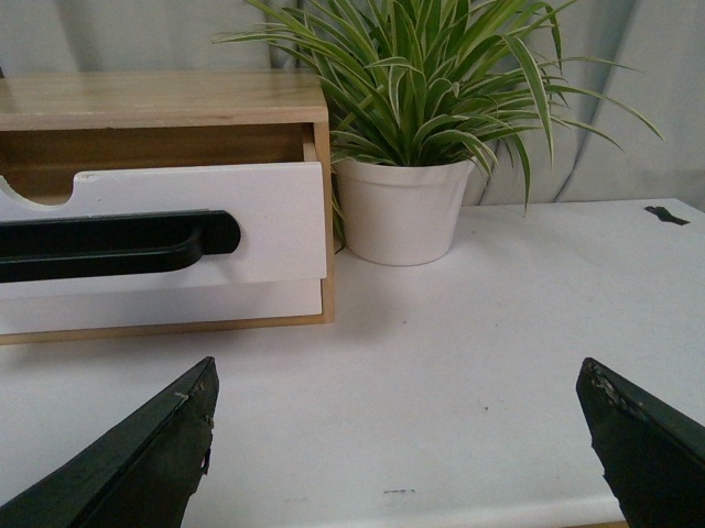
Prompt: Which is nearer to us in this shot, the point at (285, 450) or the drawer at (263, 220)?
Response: It's the drawer at (263, 220).

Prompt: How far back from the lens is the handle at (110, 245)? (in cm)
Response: 25.9 cm.

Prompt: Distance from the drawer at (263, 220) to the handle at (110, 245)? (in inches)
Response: approx 3.6 in

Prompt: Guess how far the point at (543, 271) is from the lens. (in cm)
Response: Approximately 53.4 cm.

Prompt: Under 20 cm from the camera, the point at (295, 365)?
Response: No

